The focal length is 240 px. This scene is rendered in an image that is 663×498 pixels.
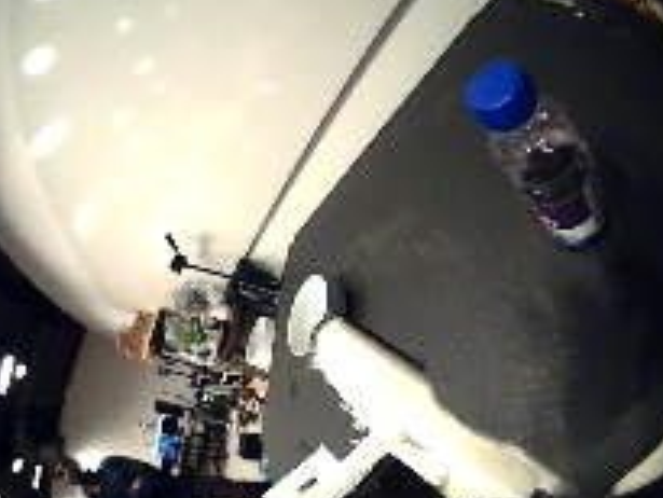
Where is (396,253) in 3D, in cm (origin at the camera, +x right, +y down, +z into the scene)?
(12.1, 0.9, 45.8)

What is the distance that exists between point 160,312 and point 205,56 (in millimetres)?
2444

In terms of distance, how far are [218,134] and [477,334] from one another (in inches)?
33.67

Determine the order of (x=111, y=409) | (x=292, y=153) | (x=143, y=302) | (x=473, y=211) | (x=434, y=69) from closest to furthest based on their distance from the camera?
(x=473, y=211)
(x=434, y=69)
(x=292, y=153)
(x=143, y=302)
(x=111, y=409)

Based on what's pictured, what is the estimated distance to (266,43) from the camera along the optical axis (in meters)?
0.500

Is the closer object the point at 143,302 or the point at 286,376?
the point at 286,376

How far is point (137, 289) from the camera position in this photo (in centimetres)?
178.7

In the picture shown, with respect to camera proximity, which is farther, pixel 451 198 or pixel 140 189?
pixel 140 189

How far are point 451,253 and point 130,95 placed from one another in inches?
39.10

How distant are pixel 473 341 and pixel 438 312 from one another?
71mm

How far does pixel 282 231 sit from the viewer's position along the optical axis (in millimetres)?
1106

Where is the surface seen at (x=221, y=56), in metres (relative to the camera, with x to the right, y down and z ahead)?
(-0.277, -0.531, 0.516)

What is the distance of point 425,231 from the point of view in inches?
16.14

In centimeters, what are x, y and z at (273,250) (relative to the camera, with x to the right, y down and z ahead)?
(-29.4, 0.8, 123.0)

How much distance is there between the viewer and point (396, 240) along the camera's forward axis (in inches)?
18.45

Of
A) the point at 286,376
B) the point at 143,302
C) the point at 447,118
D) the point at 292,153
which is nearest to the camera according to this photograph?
the point at 447,118

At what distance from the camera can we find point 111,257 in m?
1.375

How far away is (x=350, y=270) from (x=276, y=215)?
0.555 meters

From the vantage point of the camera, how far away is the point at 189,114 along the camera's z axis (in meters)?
0.649

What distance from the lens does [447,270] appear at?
0.342 metres

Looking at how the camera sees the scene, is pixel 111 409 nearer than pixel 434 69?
No

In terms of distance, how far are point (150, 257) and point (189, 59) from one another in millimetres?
1298

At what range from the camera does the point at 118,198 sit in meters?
0.926
